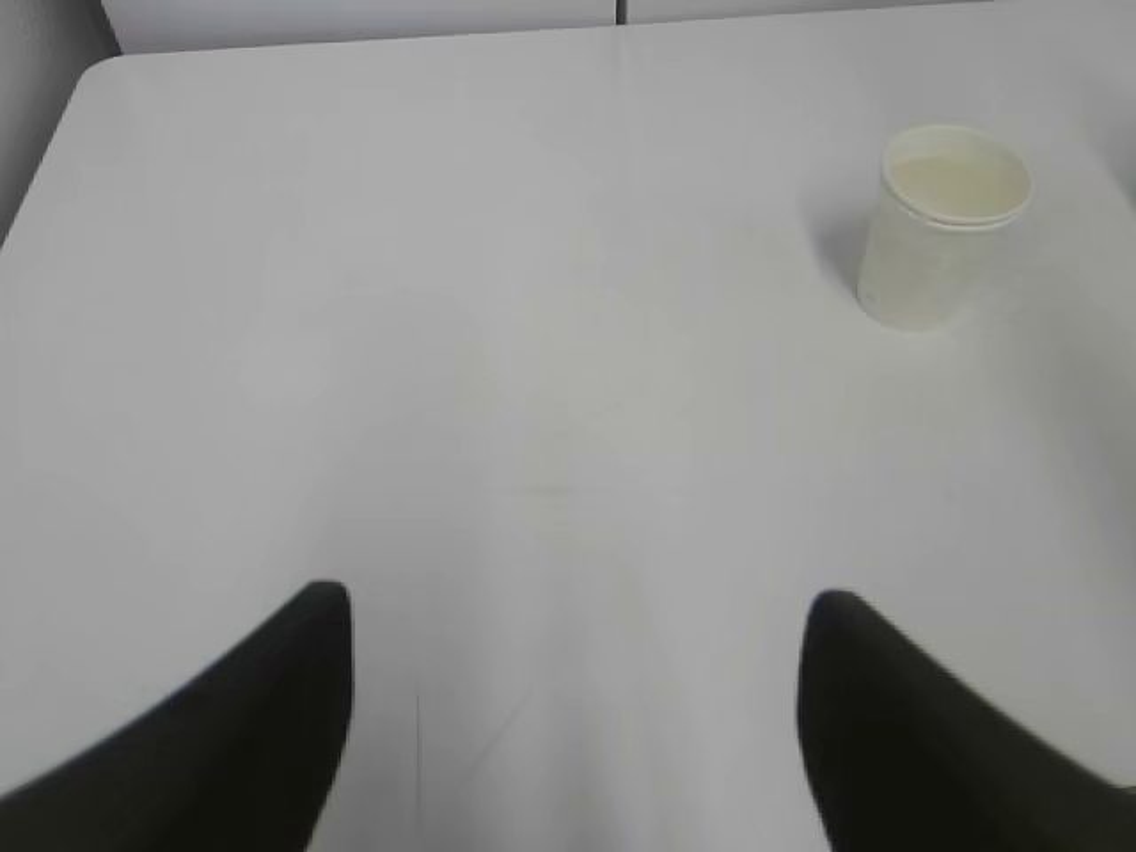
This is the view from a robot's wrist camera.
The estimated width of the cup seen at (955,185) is 2.4 inches.
